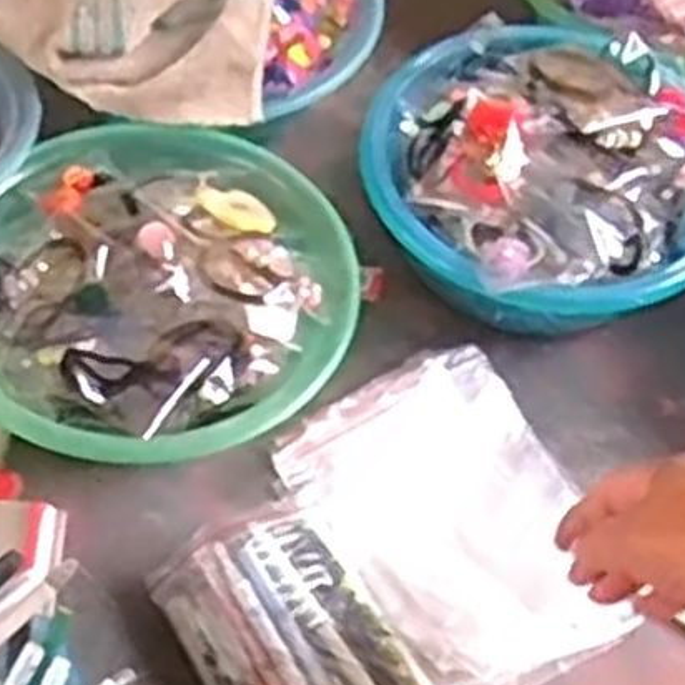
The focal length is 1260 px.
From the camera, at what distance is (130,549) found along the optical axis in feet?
2.238

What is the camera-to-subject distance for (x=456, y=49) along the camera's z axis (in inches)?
32.47

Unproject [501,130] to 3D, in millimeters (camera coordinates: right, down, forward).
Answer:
(90, -120, 747)

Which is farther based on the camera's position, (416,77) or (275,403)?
(416,77)

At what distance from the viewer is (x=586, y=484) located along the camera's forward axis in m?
0.741

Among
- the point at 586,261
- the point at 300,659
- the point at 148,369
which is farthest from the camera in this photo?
the point at 586,261

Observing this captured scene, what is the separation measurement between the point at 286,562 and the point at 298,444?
0.313ft

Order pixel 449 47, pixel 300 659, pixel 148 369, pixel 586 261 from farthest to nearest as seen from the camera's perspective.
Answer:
pixel 449 47 > pixel 586 261 > pixel 148 369 > pixel 300 659

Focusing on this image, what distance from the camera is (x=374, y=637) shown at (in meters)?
0.639

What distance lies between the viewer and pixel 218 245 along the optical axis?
71.3 cm

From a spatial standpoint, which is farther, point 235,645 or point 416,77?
point 416,77

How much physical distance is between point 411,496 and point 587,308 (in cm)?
14.8

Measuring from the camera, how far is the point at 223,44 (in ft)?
2.552

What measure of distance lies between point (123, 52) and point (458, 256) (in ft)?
0.798

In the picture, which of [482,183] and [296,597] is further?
[482,183]

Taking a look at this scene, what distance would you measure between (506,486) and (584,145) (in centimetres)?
21.4

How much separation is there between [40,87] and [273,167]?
16.2 centimetres

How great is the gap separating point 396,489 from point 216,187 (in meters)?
0.213

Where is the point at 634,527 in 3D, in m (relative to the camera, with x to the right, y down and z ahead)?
(0.124, 0.079, 0.544)

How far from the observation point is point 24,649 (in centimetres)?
54.5

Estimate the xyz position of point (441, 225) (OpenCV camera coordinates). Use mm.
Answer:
(58, -69, 765)

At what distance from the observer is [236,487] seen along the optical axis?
28.10 inches

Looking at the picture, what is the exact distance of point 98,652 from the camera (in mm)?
635
